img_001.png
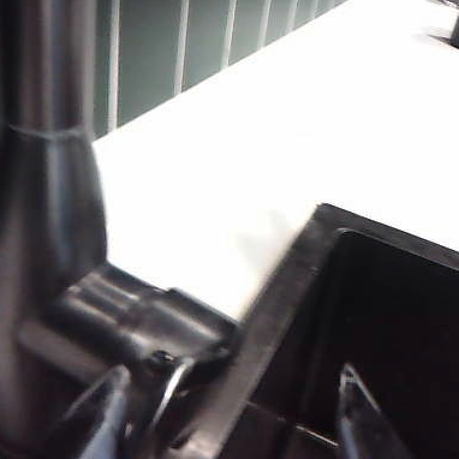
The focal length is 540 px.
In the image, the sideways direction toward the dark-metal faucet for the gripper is left.
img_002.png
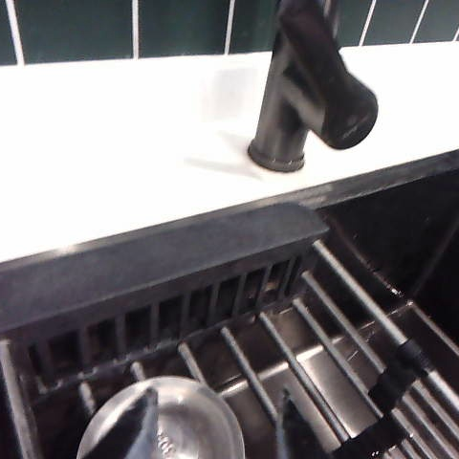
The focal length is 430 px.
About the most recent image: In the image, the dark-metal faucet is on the right.
